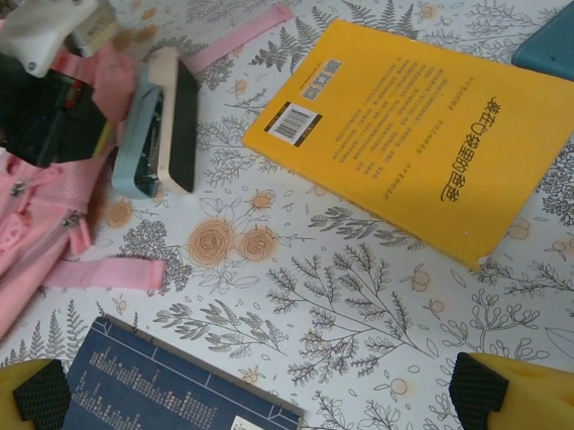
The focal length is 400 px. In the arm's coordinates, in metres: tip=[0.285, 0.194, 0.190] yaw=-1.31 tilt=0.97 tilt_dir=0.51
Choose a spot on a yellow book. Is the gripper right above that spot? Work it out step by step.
Yellow book: pixel (433, 135)
Spot straight below the gripper: (357, 409)
Gap right in the image ≈ 0.081 m
Gap up in the image ≈ 0.174 m
Image right, in the arm's axes = (cos(yaw), sin(yaw)) = (cos(-1.31), sin(-1.31)) = (0.258, -0.966)
Image up, in the arm's axes = (-sin(yaw), cos(yaw)) = (0.966, 0.258)
Move = gap right · image right + gap up · image up = 0.081 · (0.258, -0.966) + 0.174 · (0.966, 0.258) = (0.189, -0.033) m
Target = tip + move = (0.285, 0.194) + (0.189, -0.033) = (0.474, 0.161) m
Distance to move = √(0.189² + (-0.033)²) = 0.192 m
Lined up (within 0.02 m)? 0.192 ≥ 0.02, so no
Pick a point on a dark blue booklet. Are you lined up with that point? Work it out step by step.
Dark blue booklet: pixel (161, 407)
Spot straight below the gripper: (357, 409)
Gap right in the image ≈ -0.132 m
Gap up in the image ≈ 0.005 m
Image right, in the arm's axes = (cos(yaw), sin(yaw)) = (cos(-1.31), sin(-1.31)) = (0.258, -0.966)
Image up, in the arm's axes = (-sin(yaw), cos(yaw)) = (0.966, 0.258)
Move = gap right · image right + gap up · image up = -0.132 · (0.258, -0.966) + 0.005 · (0.966, 0.258) = (-0.029, 0.129) m
Target = tip + move = (0.285, 0.194) + (-0.029, 0.129) = (0.256, 0.323) m
Distance to move = √((-0.029)² + 0.129²) = 0.132 m
Lined up (within 0.02 m)? 0.132 ≥ 0.02, so no
